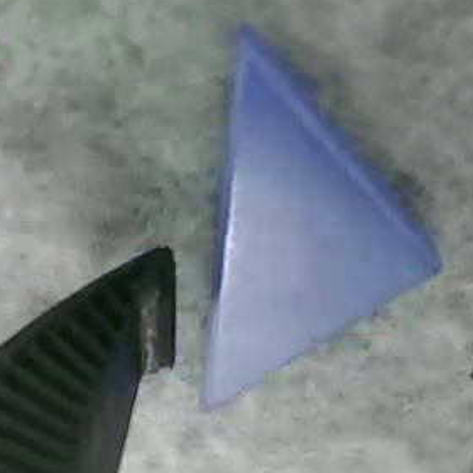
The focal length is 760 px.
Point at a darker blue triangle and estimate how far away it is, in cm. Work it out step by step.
Pixel: (303, 230)
Opposite edges: (218, 216), (430, 236)
Size in the image = sqrt((430 - 218)^2 + (236 - 216)^2) = 213 px
True size: about 3.3 cm
Distance = focal length * true size / size in the image = 760 * 3.3 / 213 = 11.8 cm
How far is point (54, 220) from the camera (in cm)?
12.2
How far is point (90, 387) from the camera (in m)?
0.097
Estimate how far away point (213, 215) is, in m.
0.121
